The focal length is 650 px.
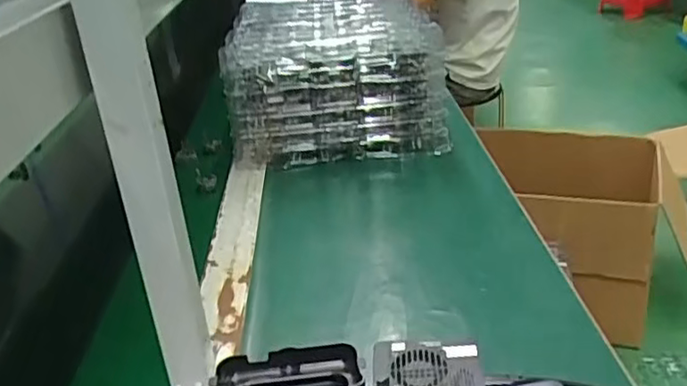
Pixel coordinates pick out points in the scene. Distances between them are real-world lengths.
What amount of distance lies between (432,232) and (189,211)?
0.329 meters

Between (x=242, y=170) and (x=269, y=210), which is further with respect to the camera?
(x=242, y=170)

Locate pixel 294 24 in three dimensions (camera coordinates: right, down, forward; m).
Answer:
(-0.068, -0.236, 0.908)

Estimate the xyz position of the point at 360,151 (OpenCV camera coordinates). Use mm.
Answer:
(23, -56, 862)

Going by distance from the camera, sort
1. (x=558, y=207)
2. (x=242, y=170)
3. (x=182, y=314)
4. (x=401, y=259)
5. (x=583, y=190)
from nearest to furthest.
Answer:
(x=182, y=314), (x=401, y=259), (x=242, y=170), (x=558, y=207), (x=583, y=190)

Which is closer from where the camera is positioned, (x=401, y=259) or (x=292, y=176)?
(x=401, y=259)

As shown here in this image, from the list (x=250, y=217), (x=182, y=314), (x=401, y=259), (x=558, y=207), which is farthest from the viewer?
(x=558, y=207)

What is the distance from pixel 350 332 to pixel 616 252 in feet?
3.464

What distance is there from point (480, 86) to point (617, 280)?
70.4 cm

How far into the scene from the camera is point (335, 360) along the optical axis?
1.650ft

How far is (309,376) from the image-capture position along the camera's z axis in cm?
50.3

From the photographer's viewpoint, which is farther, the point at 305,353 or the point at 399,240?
the point at 399,240

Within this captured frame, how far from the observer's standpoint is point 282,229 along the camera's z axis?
28.07 inches

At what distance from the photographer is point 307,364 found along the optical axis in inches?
19.78

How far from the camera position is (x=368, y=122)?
0.842 meters

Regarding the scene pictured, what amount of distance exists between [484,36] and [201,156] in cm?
118.5

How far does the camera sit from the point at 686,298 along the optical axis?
150.2 cm

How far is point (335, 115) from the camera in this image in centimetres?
82.8

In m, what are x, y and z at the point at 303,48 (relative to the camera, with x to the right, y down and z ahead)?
(-0.049, -0.180, 0.806)

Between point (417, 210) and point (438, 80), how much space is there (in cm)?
17.3

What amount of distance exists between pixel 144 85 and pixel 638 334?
1.481 m

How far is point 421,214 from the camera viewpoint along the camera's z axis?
2.460 feet

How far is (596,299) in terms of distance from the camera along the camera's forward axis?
4.973ft
